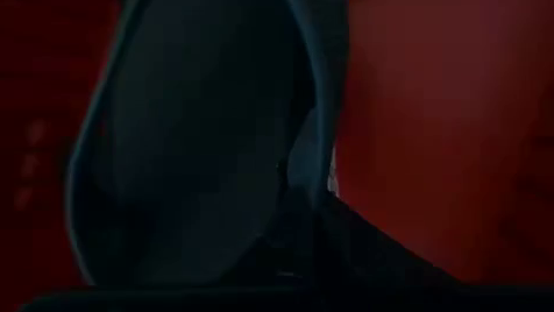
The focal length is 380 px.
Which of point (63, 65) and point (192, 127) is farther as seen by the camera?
point (63, 65)

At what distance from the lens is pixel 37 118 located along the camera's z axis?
31.3cm

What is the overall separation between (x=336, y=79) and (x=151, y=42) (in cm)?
7.6

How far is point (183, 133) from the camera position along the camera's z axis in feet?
0.512

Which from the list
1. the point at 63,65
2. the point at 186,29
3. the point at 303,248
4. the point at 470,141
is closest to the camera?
the point at 303,248

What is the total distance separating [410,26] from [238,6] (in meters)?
0.184

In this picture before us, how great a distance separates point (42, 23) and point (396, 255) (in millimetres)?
329

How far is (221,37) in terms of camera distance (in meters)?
0.149

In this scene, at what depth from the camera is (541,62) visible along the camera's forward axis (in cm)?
25.0

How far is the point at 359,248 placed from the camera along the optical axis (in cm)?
7.0

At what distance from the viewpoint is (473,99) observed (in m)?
0.270

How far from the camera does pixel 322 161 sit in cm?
10.3

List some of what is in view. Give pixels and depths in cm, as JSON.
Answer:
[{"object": "black slide", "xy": [193, 141], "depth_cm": 15.8}]

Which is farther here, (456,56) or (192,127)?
(456,56)

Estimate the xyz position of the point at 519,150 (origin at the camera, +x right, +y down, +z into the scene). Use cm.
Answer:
(16.6, -0.4, 25.6)

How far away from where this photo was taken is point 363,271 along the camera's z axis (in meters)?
0.062

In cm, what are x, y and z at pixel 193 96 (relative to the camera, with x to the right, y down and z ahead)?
(-3.4, -2.5, 15.4)
